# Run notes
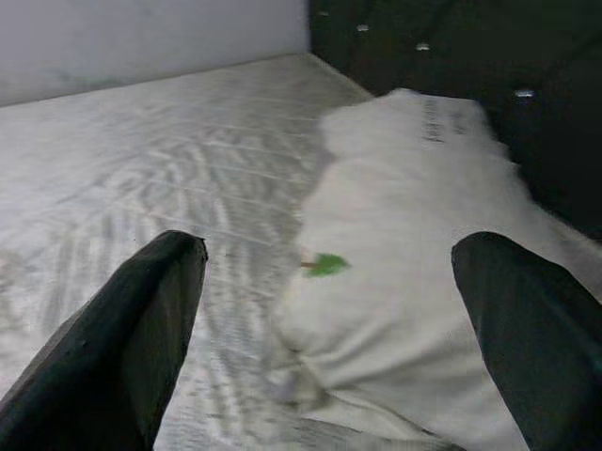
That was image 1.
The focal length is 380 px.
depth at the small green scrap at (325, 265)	42.4 centimetres
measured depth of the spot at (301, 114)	100.6 centimetres
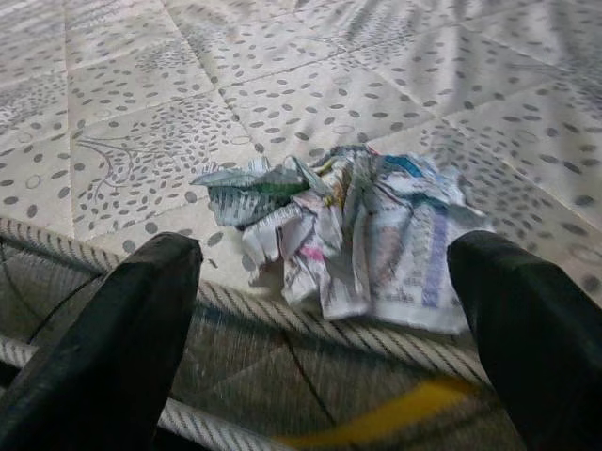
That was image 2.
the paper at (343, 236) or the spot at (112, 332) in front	the spot at (112, 332)
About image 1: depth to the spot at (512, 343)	8.0 centimetres
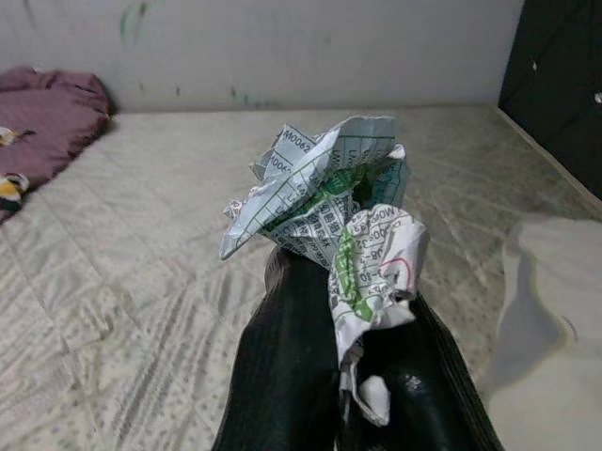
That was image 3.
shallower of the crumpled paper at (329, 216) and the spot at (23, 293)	the crumpled paper at (329, 216)
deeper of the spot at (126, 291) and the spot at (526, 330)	the spot at (126, 291)
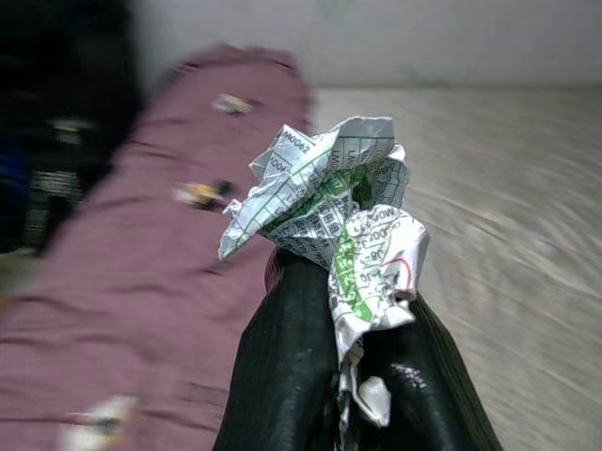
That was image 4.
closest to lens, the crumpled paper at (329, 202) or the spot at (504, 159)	the crumpled paper at (329, 202)
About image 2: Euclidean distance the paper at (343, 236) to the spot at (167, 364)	7.2 centimetres
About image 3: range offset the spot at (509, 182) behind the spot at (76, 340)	27.0 centimetres
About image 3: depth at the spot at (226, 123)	114.4 centimetres
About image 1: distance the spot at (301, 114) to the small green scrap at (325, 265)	66.9 centimetres
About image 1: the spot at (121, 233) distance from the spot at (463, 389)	59.5 centimetres
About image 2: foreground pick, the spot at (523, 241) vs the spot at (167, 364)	the spot at (167, 364)
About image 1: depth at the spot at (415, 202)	44.6 centimetres
